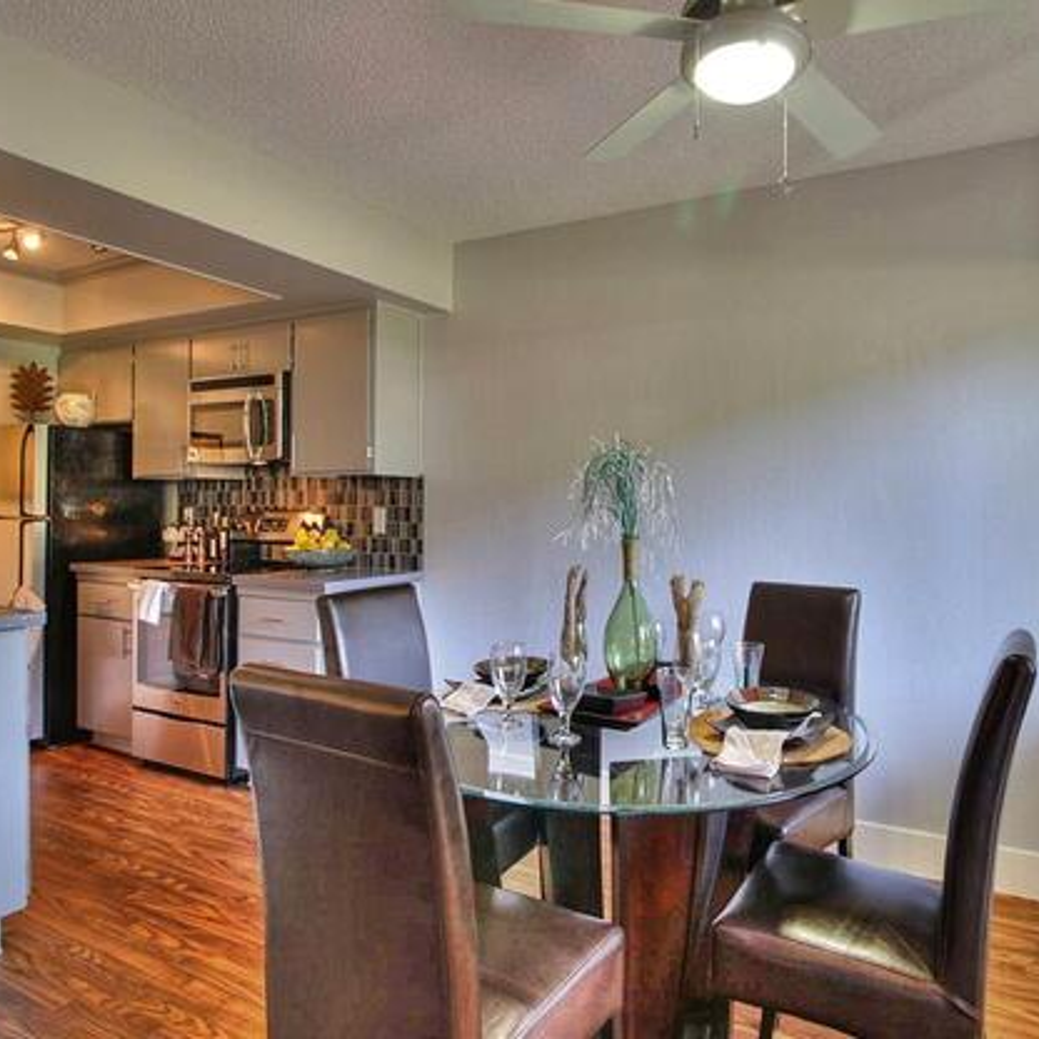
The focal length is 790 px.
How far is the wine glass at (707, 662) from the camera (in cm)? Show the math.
Endpoints: (710, 612), (708, 707)
True span ≈ 23.1 cm
Span in the image = √((710 − 708)² + (707 − 612)²) = 95 px
Depth = focal length × true span / span in the image = 790 × 23.1 / 95 = 192.1 cm
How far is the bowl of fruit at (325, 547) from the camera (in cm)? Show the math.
Endpoints: (286, 549), (355, 549)
True span ≈ 33.6 cm
Span in the image = 355 − 286 = 69 px
Depth = focal length × true span / span in the image = 790 × 33.6 / 69 = 384.7 cm
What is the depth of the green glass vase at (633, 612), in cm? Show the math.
Endpoints: (630, 534), (630, 690)
True span ≈ 39.0 cm
Span in the image = 690 − 534 = 156 px
Depth = focal length × true span / span in the image = 790 × 39.0 / 156 = 197.5 cm
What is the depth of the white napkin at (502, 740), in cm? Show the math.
Endpoints: (513, 712), (513, 777)
True span ≈ 14.1 cm
Span in the image = 777 − 712 = 65 px
Depth = focal length × true span / span in the image = 790 × 14.1 / 65 = 171.4 cm
